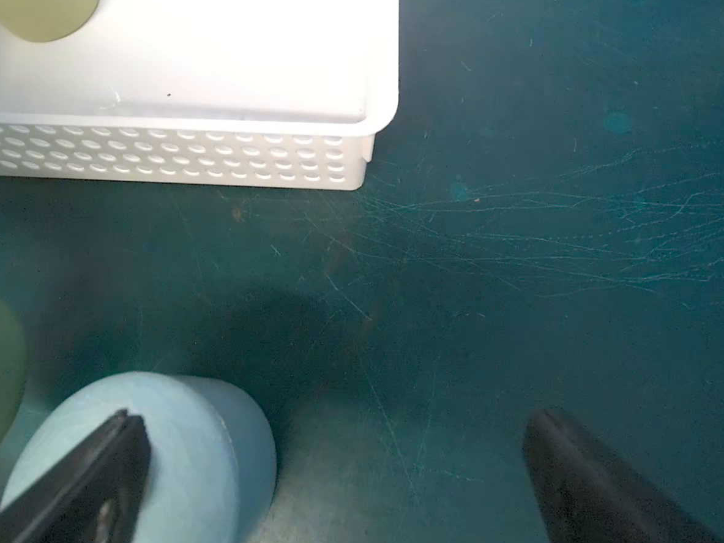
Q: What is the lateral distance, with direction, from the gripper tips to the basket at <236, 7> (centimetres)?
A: left 7.7 centimetres
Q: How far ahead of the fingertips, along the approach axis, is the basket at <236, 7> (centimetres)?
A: about 30.4 centimetres
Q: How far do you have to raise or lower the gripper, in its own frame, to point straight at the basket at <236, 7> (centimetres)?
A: up 7.7 centimetres
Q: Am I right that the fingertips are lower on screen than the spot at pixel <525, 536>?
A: no
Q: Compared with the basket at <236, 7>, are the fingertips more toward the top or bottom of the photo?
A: bottom
